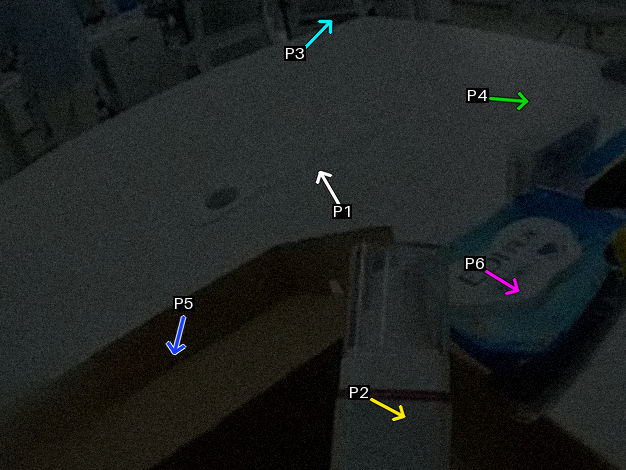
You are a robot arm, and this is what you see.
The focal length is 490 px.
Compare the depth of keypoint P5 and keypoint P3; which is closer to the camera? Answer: Keypoint P5.
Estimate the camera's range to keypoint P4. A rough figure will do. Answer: 584 millimetres.
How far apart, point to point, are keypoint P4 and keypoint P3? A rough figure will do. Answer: 2816 millimetres.
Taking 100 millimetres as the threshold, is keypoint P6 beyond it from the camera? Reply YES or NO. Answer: YES.
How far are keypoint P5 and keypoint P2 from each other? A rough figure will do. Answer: 266 millimetres.
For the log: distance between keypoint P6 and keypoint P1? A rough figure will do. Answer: 305 millimetres.
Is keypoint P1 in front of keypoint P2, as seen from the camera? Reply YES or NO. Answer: NO.
